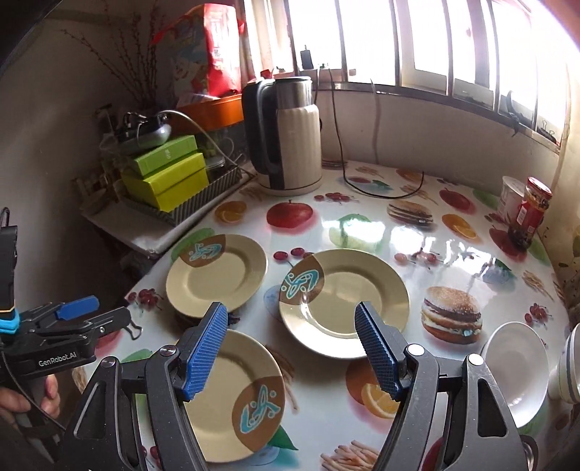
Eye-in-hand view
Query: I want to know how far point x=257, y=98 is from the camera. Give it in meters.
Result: Its depth is about 0.278 meters.
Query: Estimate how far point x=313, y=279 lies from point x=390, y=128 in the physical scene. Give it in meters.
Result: That's roughly 0.468 meters.
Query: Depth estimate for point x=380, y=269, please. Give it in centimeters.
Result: It's roughly 26.3 centimeters from the lens.
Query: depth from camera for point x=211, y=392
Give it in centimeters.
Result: Somewhere near 18.0 centimeters.
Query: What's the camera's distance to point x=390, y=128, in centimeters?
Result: Maybe 48.1 centimeters.
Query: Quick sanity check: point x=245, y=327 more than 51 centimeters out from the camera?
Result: No
